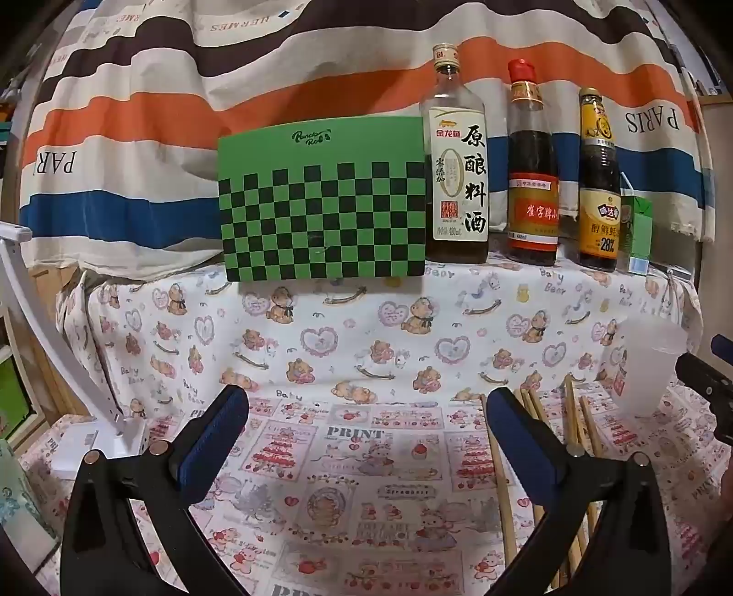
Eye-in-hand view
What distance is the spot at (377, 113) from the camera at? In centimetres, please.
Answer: 30.7
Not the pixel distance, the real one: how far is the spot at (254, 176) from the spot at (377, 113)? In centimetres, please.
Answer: 21.0
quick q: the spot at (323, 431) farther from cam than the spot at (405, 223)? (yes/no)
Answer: Yes
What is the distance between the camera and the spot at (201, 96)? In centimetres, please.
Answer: 21.7
